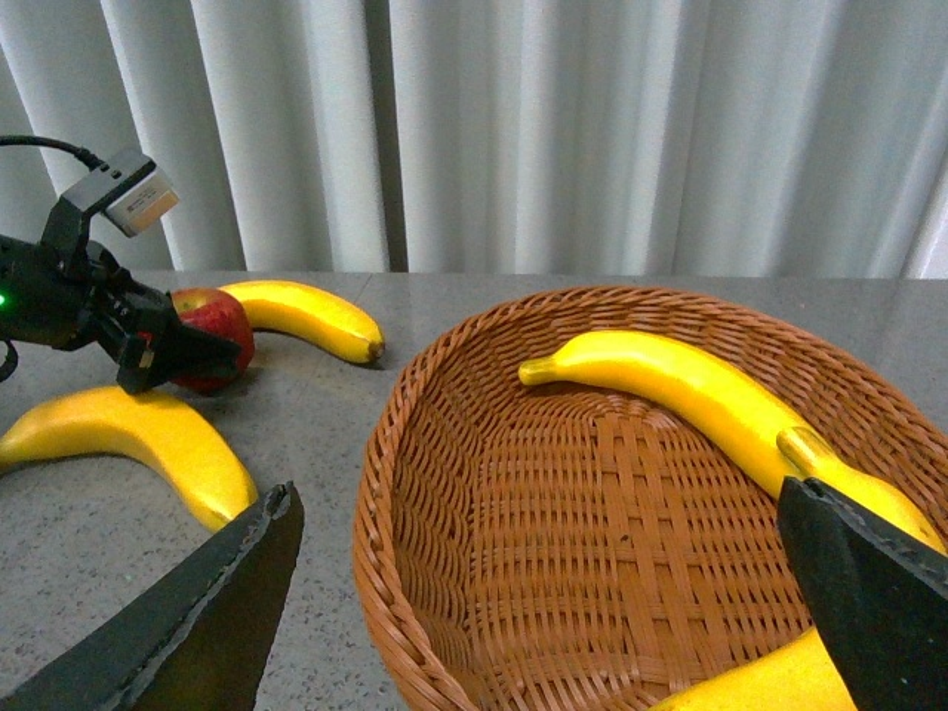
[INFO] measured depth of the banana at (x=150, y=428): 32.4 cm
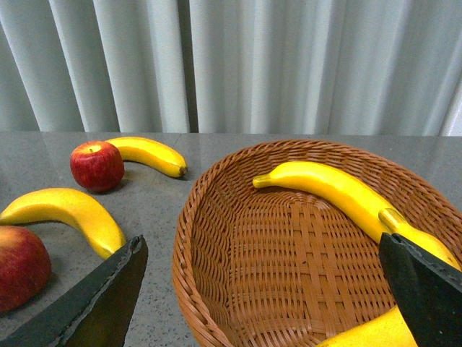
[INFO] measured depth of the apple at (x=24, y=258): 24.3 cm
